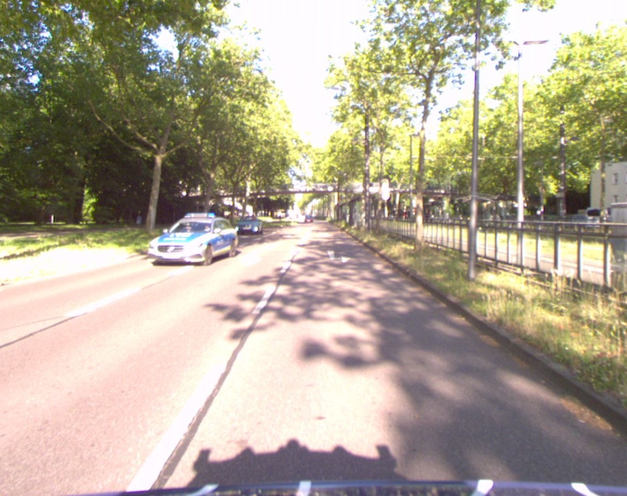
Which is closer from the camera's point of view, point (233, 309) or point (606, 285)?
point (606, 285)

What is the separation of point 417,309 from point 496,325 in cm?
245

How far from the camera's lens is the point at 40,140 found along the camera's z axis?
40.2 m

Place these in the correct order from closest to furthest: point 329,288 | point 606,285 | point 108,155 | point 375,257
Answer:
point 606,285 → point 329,288 → point 375,257 → point 108,155

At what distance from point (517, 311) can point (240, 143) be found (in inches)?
1340

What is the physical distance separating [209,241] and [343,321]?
9.33 m

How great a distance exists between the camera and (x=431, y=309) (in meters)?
9.09

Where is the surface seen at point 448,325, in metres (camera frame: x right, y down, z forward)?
(1.96, 1.11, 7.87)

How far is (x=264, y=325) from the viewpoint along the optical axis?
819cm

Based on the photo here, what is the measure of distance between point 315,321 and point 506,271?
182 inches

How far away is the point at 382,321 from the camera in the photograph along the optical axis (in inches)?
326

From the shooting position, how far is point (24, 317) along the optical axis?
9207 millimetres

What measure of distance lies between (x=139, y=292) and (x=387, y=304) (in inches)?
222

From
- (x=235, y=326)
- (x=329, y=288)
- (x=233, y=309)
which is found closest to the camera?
(x=235, y=326)

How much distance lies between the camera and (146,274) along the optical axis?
15172 millimetres

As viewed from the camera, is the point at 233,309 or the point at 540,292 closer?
the point at 540,292

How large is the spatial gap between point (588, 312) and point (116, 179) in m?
46.4

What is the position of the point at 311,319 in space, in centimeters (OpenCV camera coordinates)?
(-3, 112, 857)

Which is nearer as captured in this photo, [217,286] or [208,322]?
[208,322]

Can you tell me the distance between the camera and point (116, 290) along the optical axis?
12192 mm

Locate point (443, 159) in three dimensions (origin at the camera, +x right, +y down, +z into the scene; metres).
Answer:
(15.86, -10.94, 64.97)

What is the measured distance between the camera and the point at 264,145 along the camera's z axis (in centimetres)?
4350

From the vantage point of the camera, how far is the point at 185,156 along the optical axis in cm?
5322
